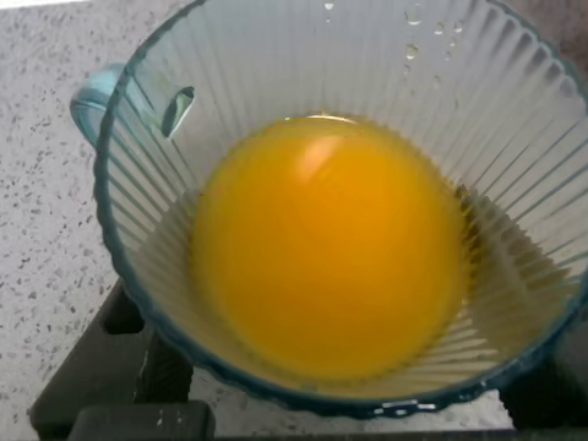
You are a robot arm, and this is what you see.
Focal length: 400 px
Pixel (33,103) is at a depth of 22.0 centimeters.
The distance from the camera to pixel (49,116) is 21.5 centimeters.
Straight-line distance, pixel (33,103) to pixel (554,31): 30.0 centimeters.
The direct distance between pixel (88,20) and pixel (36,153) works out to 10.0 centimeters.
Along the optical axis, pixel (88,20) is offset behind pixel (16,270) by 6.8 centimeters.
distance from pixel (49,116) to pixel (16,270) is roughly 8.7 centimeters
